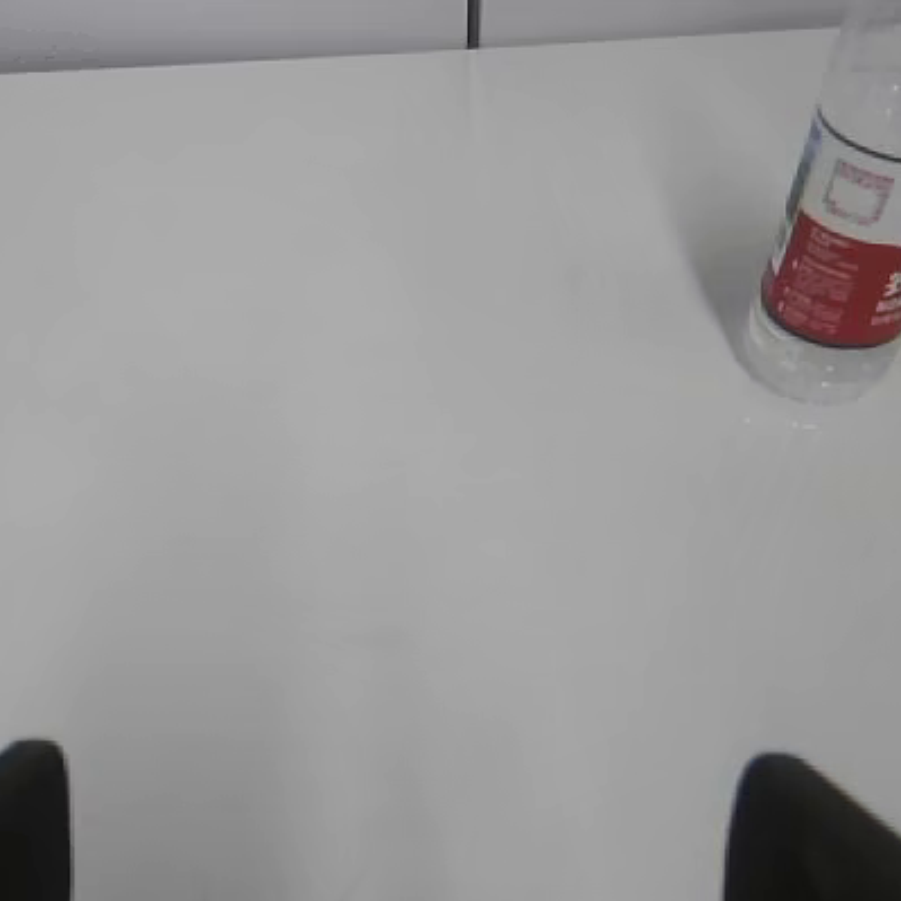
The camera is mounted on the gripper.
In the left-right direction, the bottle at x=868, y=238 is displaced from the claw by 0.165 meters to the right.
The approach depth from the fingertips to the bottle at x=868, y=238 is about 0.301 meters.
